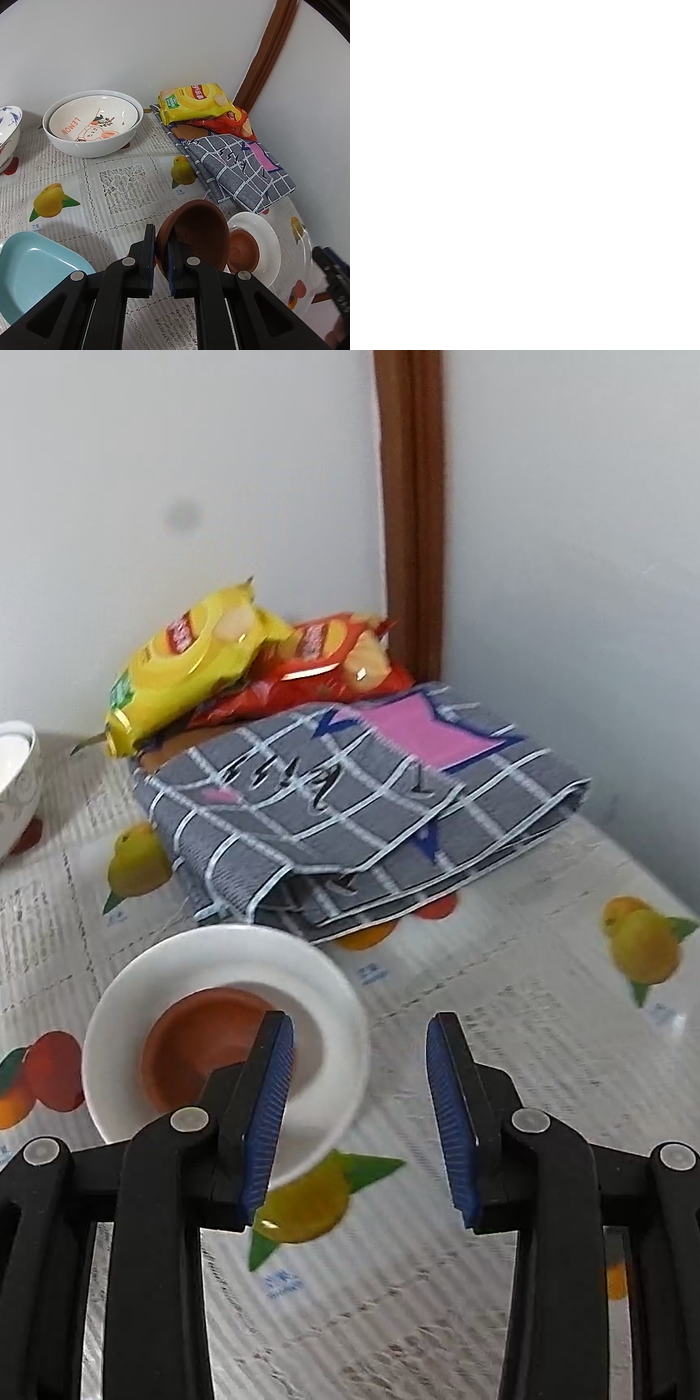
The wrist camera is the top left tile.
Estimate, in the real 3D scene, the distance from the pale blue dish at pixel (32, 272) to the counter at pixel (121, 185).

0.195 metres

Tell me the distance between the camera and the brown clay bowl at pixel (196, 234).

0.135 metres

Which has the larger distance to the camera, the word LEMON at pixel (71, 126) or point (251, 267)?

The word LEMON at pixel (71, 126)

